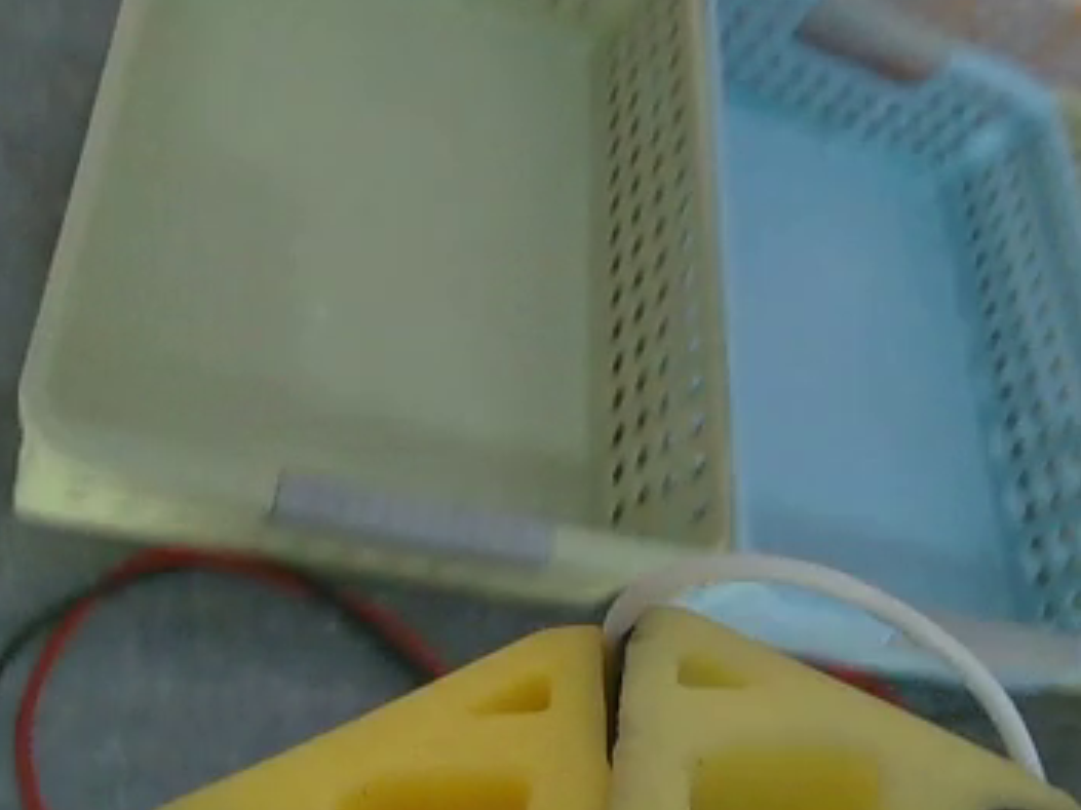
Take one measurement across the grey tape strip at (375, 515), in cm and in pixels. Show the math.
Physical size ~ 7.8 cm
Opposite edges: (274, 496), (549, 550)
Size in pixels = sqrt((549 - 274)**2 + (550 - 496)**2) = 280 px
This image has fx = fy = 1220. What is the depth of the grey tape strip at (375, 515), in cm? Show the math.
Depth = focal length * physical size / size in pixels = 1220 * 7.8 / 280 = 34.0 cm
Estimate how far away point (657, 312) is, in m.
0.45
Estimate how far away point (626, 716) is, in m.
0.07
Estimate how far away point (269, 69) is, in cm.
47.1
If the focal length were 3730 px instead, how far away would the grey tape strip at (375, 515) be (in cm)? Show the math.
Depth = focal length * physical size / size in pixels = 3730 * 7.8 / 280 = 103.9 cm
